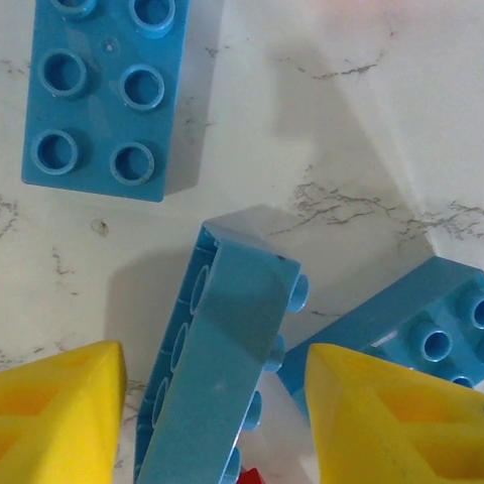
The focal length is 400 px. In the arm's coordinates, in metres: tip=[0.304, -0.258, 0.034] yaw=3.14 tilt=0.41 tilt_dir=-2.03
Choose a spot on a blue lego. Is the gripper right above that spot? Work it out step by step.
Blue lego: at (224, 333)
Spot straight below the gripper: (216, 363)
Gap right in the image ≈ 0.000 m
Gap up in the image ≈ 0.011 m
Image right, in the arm's axes = (cos(yaw), sin(yaw)) = (cos(3.14), sin(3.14)) = (-1.000, 0.002)
Image up, in the arm's axes = (-sin(yaw), cos(yaw)) = (-0.002, -1.000)
Move = gap right × image right + gap up × image up = 0.000 × (-1.000, 0.002) + 0.011 × (-0.002, -1.000) = (0.000, -0.011) m
Goal = tip + move = (0.304, -0.258) + (0.000, -0.011) = (0.304, -0.269) m
Length of the move = √(0.000² + (-0.011)²) = 0.011 m
Lined up (within 0.02 m)? 0.011 < 0.02, so yes
